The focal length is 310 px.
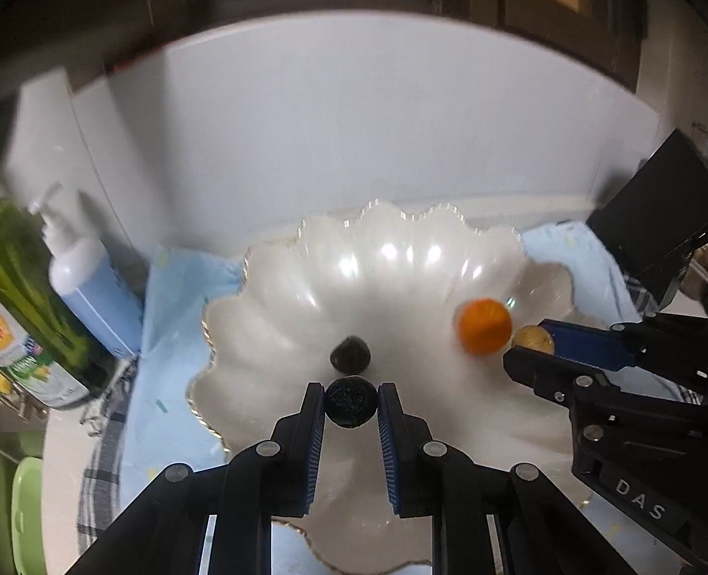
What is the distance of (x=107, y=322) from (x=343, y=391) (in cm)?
22.5

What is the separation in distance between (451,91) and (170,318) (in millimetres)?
329

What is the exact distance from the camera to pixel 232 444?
0.142 meters

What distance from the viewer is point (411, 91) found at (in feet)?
0.705

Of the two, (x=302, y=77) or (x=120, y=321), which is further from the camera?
(x=120, y=321)

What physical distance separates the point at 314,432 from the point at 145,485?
0.636 feet

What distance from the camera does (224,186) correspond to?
0.763 ft

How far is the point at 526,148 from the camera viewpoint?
27.7 centimetres

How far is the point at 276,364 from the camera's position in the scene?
8.58 inches

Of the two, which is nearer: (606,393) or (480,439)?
(606,393)

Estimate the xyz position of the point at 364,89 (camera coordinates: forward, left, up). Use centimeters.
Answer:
(20.7, -0.9, 15.9)

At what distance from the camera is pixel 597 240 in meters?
0.300

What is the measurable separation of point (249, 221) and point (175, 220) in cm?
7.0

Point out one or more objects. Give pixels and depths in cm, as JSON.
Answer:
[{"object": "black fruit", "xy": [351, 402], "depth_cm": 10.8}]

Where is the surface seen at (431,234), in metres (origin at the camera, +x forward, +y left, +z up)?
(0.272, -0.071, 0.050)

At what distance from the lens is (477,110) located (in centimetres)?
23.7

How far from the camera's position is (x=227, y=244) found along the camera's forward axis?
27.2cm

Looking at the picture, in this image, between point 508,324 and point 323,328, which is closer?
point 508,324
